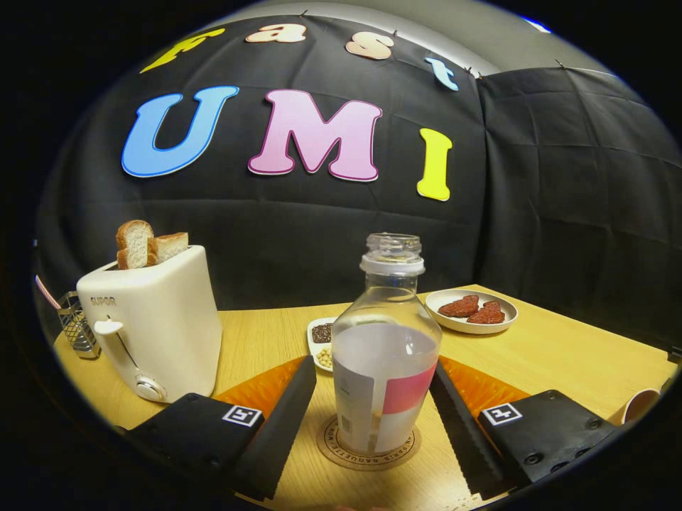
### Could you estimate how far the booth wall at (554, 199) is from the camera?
61.4 cm

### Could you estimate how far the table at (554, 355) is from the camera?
21.0 cm

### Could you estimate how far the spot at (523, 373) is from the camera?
19.3 cm

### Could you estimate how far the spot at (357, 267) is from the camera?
64.3 cm

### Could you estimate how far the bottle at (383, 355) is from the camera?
9.2 cm

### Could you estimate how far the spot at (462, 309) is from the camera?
40.8 cm

